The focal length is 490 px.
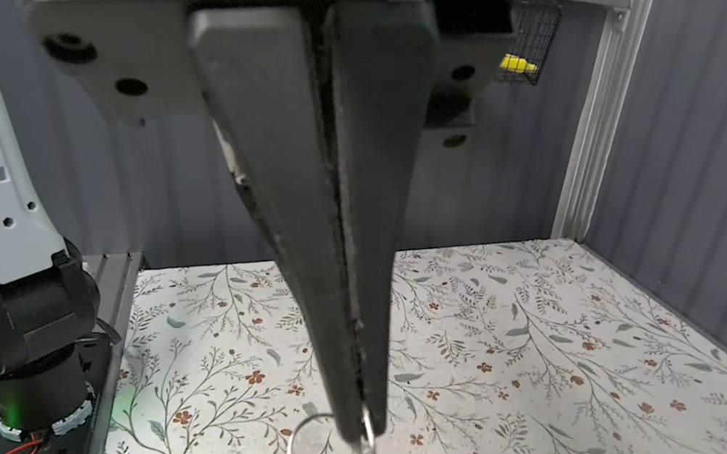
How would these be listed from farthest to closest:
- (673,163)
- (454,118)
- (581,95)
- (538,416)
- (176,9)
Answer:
(581,95) → (673,163) → (538,416) → (454,118) → (176,9)

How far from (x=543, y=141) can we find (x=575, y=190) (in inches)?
4.52

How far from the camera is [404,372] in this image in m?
0.52

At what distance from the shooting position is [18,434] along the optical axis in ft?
1.34

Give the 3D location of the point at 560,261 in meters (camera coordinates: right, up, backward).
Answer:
(0.330, -0.054, -0.778)

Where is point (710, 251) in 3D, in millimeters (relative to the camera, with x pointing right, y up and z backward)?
(495, -32, -645)

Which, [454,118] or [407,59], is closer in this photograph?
[407,59]

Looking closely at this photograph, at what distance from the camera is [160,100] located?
0.428 feet

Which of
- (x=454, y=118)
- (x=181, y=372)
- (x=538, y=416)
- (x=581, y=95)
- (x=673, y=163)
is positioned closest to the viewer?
(x=454, y=118)

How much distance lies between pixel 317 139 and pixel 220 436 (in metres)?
0.41

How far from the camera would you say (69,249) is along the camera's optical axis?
16.53 inches

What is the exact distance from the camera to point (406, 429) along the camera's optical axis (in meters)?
0.44

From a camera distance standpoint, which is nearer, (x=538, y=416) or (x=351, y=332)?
(x=351, y=332)

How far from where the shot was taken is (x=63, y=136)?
0.67 metres

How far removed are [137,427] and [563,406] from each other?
41.2 centimetres

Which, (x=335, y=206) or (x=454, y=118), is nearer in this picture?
(x=335, y=206)

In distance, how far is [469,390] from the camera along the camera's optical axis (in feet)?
1.62

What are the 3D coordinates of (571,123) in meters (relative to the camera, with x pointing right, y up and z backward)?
(0.367, 0.168, -0.845)

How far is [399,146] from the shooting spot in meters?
0.10

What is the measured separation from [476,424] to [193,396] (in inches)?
10.83

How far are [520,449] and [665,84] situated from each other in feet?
1.93

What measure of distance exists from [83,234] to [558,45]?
749 millimetres

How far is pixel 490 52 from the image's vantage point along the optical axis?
129 millimetres
